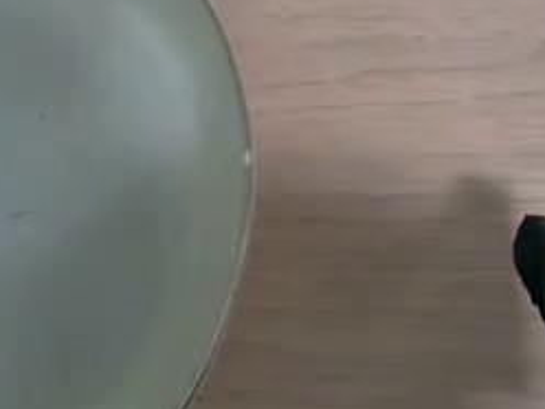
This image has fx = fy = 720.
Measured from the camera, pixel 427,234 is 0.15 m away.
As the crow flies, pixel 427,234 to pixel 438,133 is 0.02 m.
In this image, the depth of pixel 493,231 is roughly 0.15 m.
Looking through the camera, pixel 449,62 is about 0.16 m away.
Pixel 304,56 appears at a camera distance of 0.16 m.
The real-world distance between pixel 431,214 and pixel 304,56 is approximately 0.04 m.
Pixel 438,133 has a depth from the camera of 0.15 m.
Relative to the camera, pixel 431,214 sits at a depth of 0.15 m.
